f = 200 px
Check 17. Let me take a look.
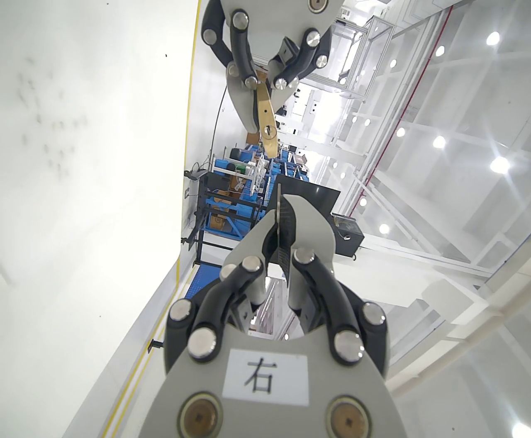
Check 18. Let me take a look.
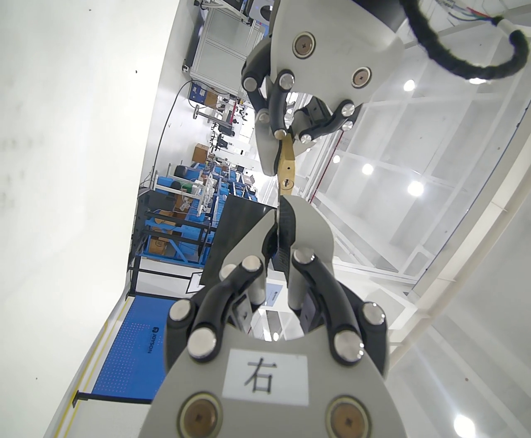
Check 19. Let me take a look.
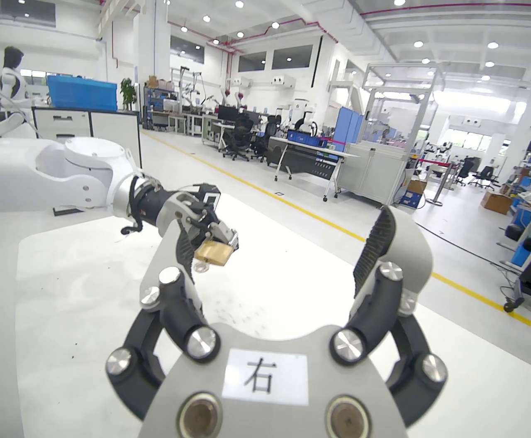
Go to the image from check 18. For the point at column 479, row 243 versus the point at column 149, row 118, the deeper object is the point at column 479, row 243.
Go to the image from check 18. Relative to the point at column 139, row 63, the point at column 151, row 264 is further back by 102.8 inches.
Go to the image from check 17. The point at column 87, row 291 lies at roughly 11.4 inches from the camera.
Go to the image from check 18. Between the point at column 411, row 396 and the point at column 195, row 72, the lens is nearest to the point at column 195, row 72.
